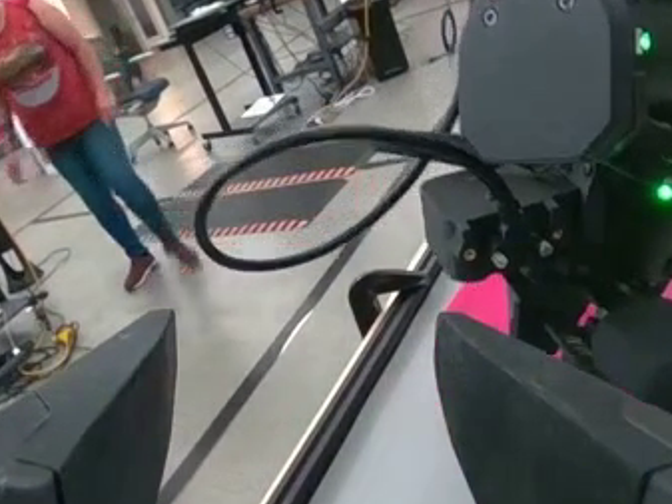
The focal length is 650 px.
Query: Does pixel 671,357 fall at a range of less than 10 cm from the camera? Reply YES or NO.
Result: NO
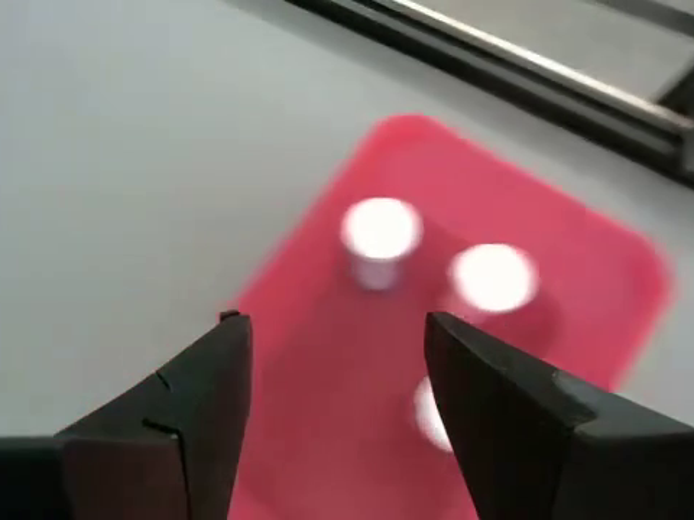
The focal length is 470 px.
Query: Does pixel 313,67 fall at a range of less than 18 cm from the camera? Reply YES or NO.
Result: NO
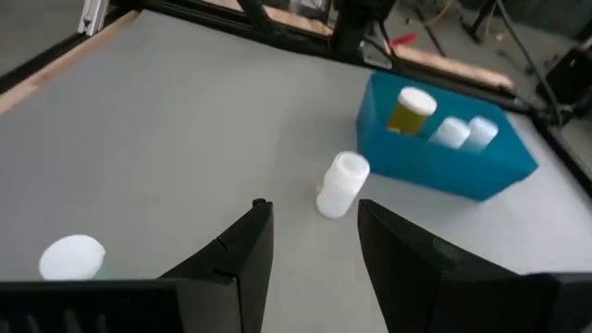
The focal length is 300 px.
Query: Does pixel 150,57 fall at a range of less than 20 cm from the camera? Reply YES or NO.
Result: NO
